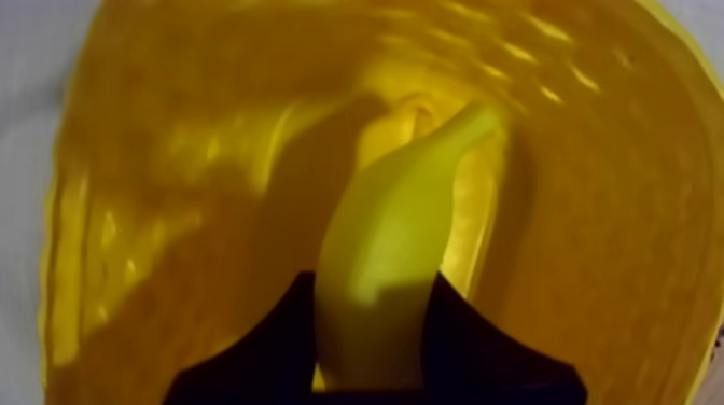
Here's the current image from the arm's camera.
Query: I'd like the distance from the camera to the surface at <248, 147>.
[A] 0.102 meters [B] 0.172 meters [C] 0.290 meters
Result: [B] 0.172 meters
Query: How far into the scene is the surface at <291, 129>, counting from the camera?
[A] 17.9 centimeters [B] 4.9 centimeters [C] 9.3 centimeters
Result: [A] 17.9 centimeters
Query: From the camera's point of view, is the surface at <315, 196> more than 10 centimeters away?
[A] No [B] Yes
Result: [B] Yes
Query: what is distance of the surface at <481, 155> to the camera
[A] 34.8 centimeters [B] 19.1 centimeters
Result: [B] 19.1 centimeters
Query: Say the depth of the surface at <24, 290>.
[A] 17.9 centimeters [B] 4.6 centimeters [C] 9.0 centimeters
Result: [A] 17.9 centimeters
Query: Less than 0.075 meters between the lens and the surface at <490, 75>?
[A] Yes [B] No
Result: [B] No
